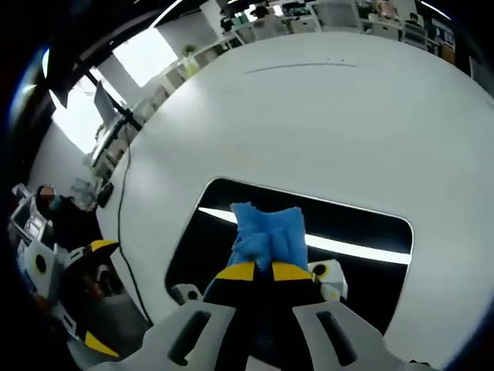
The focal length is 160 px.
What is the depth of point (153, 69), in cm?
281.7
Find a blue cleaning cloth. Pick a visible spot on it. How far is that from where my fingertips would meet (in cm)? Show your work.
Where the fingertips would meet: at (268, 255), depth ≈ 12.8 cm
Blue cleaning cloth: at (270, 237), depth ≈ 11.1 cm
Ahead = object depth - fingertip depth = 11.1 - 12.8 = -1.7 cm
Right of the fingertips ≈ 0.0 cm
Down from the fingertips ≈ -2.1 cm
Total distance = √(ahead² + right² + down²) = √((-1.7)² + 0.0² + (-2.1)²) = 2.7 cm
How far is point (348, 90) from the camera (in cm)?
20.4
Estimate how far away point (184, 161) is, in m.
0.257
